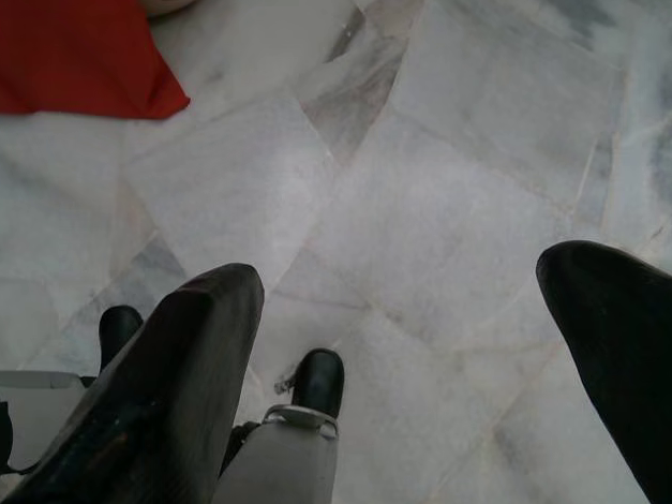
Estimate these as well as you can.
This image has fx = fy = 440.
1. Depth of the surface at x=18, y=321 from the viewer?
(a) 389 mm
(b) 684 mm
(b)
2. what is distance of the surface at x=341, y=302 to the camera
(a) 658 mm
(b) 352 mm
(a)
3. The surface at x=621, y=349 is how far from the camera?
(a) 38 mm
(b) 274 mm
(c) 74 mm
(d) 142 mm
(c)
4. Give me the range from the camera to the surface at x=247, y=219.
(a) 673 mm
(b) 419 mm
(a)
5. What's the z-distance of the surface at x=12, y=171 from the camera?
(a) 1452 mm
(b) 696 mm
(b)
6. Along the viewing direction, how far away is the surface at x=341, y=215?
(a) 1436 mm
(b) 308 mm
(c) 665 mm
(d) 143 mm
(c)
